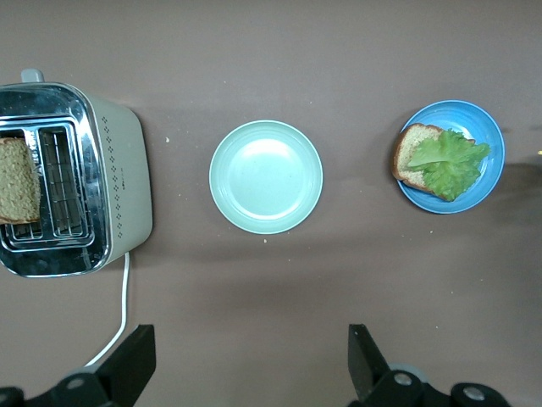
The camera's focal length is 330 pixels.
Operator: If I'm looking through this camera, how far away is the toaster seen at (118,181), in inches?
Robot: Approximately 18 in
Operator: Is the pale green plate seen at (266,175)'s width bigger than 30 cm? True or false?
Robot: False
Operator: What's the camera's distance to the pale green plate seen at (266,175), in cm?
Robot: Approximately 59 cm
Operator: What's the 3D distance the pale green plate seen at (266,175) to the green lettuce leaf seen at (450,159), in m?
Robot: Approximately 0.31 m
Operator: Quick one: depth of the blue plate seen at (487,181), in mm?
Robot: Approximately 581 mm
